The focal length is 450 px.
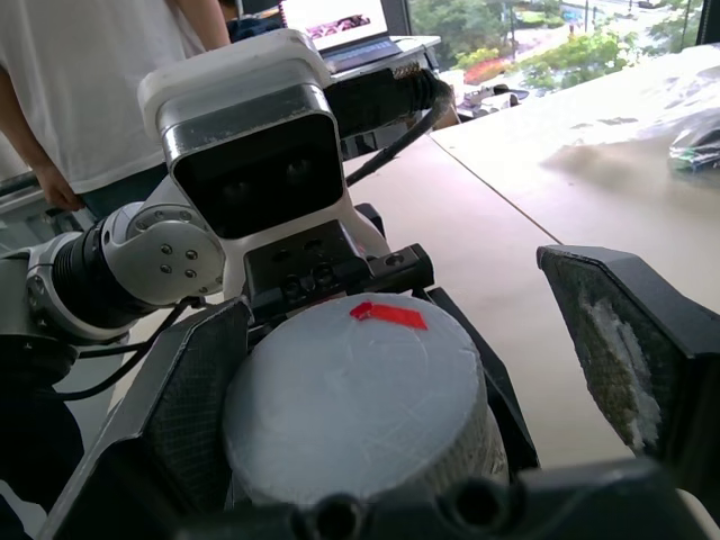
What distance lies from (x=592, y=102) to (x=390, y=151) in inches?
20.39

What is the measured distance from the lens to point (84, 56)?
34.26 inches

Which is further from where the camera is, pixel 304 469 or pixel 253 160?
pixel 253 160

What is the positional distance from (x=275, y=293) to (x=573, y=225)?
34.0 cm

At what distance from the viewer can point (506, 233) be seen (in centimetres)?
42.2

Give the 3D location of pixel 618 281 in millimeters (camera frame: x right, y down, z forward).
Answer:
(42, 2, 71)

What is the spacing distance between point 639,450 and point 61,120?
1099 mm

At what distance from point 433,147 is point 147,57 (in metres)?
0.646

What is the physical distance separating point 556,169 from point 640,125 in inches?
4.16

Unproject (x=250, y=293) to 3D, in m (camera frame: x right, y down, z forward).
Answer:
(-0.033, 0.007, 0.140)

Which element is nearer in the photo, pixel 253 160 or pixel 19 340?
pixel 253 160

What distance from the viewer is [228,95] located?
103 millimetres

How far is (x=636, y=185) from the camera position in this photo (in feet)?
1.353

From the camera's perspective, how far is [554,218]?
410 millimetres

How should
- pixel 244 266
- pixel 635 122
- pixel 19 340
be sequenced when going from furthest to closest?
pixel 635 122 → pixel 19 340 → pixel 244 266

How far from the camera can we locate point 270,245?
144 millimetres

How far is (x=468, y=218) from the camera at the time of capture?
0.461 m

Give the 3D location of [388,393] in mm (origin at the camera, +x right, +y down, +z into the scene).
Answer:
(6, 23, 81)

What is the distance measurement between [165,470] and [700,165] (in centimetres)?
49.2

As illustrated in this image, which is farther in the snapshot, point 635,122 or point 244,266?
point 635,122

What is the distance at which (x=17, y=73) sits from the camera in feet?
2.872

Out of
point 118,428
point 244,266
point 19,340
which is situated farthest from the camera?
point 19,340

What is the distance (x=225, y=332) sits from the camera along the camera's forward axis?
3.40 inches
